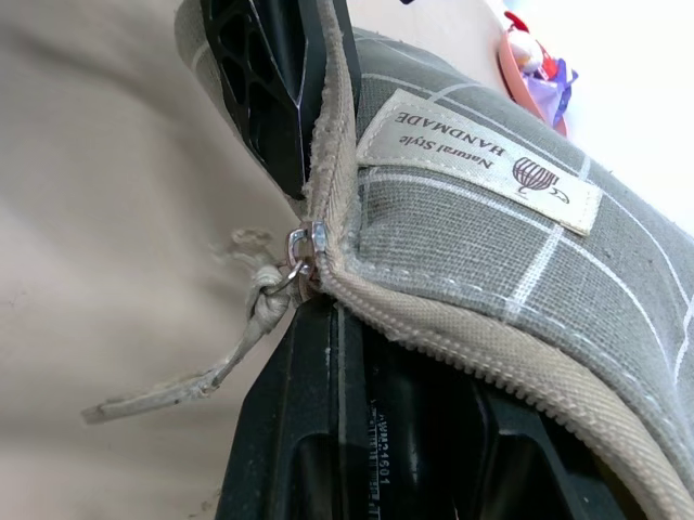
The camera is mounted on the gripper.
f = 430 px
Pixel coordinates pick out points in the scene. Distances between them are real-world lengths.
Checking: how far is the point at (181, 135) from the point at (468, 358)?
159 mm
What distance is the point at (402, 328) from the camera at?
67 mm
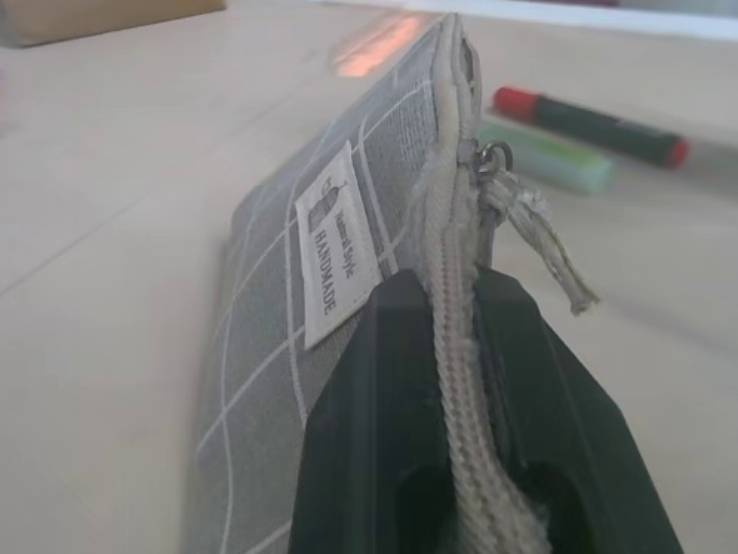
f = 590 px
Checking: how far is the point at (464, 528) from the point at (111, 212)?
285 mm
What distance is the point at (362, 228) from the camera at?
136 mm
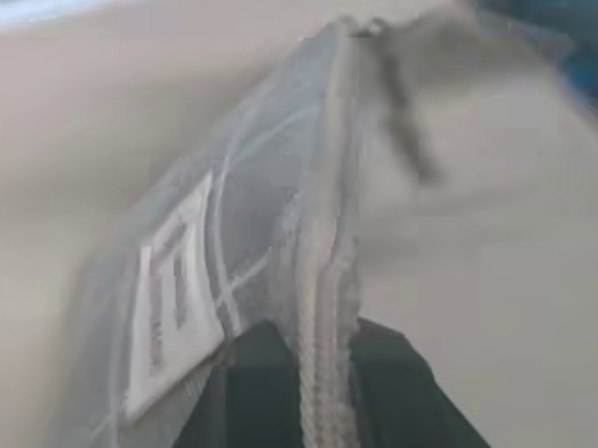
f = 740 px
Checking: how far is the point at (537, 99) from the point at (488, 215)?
92 mm
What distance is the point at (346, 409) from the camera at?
68 mm
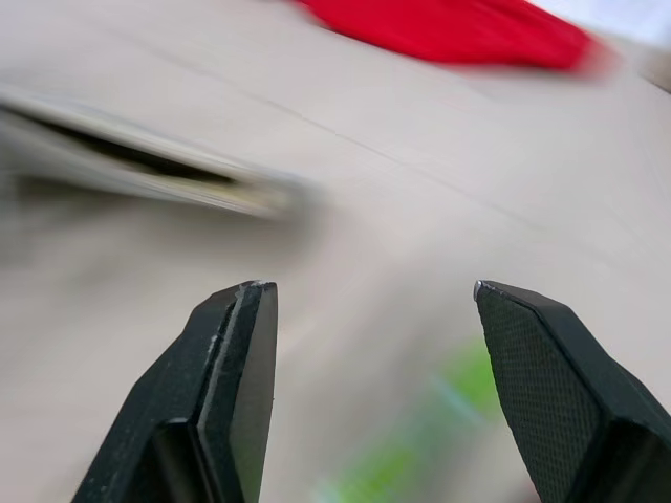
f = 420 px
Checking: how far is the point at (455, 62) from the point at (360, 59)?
94 mm
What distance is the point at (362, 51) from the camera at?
397 mm
